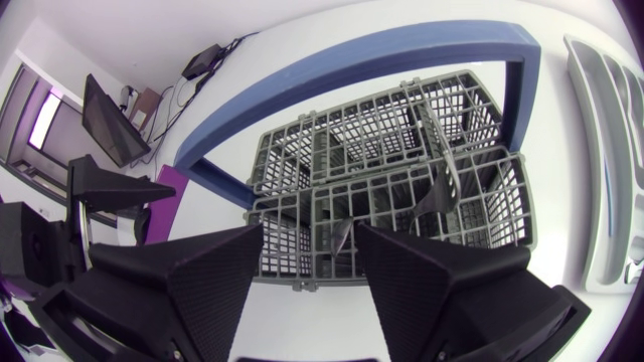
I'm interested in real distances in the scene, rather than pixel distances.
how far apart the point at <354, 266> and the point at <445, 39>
approx 13.2 cm
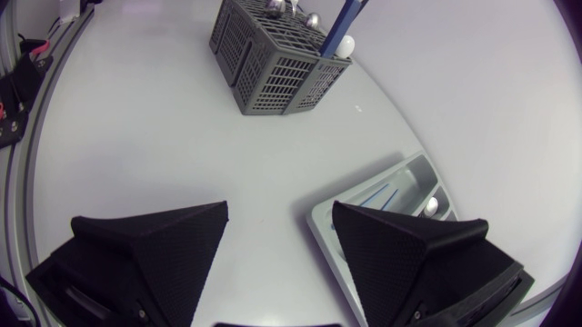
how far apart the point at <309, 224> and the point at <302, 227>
approx 2.7 cm
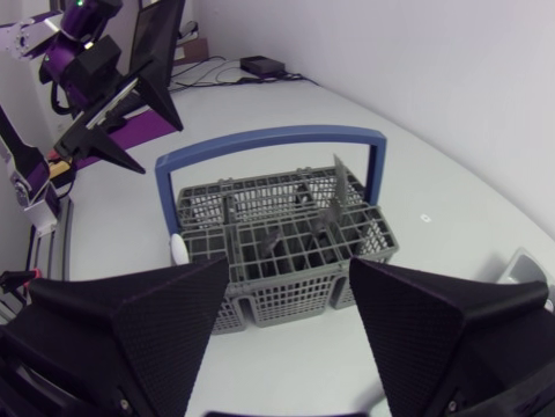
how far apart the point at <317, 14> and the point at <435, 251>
approx 90.4 cm
